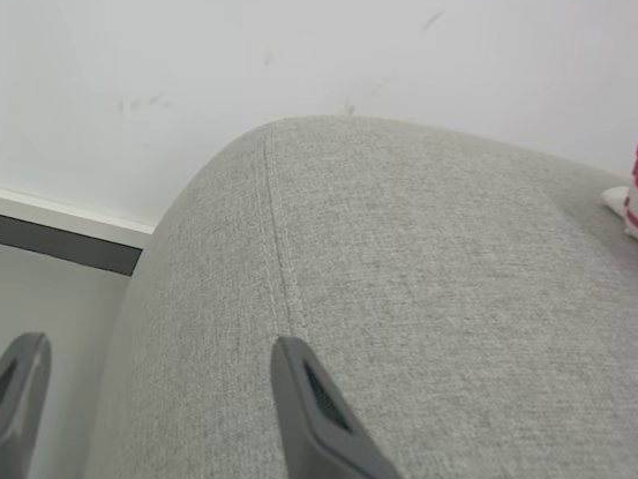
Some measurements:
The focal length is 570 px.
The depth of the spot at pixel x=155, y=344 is 8 inches.
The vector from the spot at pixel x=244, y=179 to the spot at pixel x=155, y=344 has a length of 3 inches.
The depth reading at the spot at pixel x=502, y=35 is 22 inches.
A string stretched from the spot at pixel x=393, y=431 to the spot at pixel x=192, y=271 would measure 5 inches.
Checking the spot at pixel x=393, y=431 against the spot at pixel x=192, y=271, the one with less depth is the spot at pixel x=393, y=431.
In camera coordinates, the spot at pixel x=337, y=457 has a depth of 3 inches.
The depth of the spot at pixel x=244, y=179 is 10 inches.
